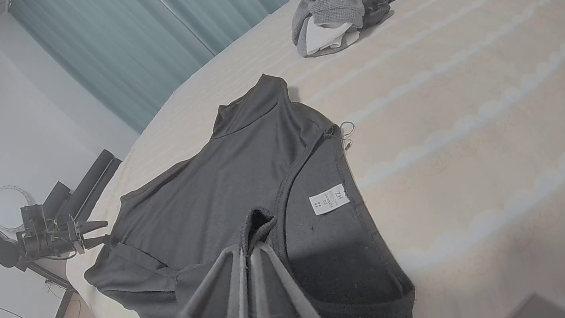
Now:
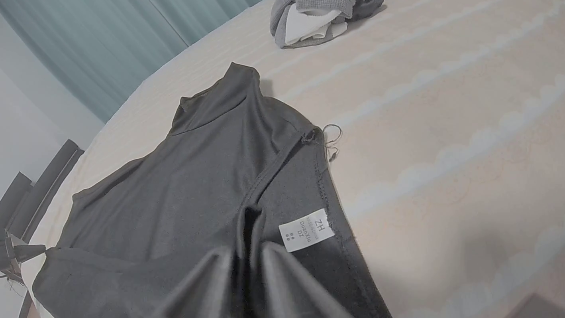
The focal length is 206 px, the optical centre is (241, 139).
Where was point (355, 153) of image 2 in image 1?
[364, 142]
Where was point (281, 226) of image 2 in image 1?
[310, 198]
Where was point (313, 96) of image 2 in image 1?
[332, 100]
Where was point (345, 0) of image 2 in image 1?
[355, 12]
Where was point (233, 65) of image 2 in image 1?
[263, 76]
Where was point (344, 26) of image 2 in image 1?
[356, 35]
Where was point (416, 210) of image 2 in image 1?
[408, 180]
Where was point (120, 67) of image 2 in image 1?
[149, 79]
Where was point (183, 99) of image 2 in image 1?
[220, 108]
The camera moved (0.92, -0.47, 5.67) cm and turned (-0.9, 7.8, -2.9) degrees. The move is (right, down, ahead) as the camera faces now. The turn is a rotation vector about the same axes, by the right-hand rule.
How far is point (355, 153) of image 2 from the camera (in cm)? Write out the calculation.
Same point in image 1: (364, 142)
Lens distortion: too large to triangulate
Estimated depth ≈ 14.1 cm
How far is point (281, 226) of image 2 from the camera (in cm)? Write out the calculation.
Same point in image 1: (310, 198)
Lens distortion: small
Without the rotation = (310, 198) rotated by (0.9, -7.8, 2.9) degrees = (277, 195)
Disparity in y = 195 - 226 = -31 px
Pixels from centre = 195 - 139 = 56 px
Depth = (focal length * move down - pixels from centre * move ahead) / disparity = (206 * (-0.47) - 56 * 5.67) / (-31) = (-96.82 - 317.52) / (-31) = -414.34 / (-31) = 13.4 cm
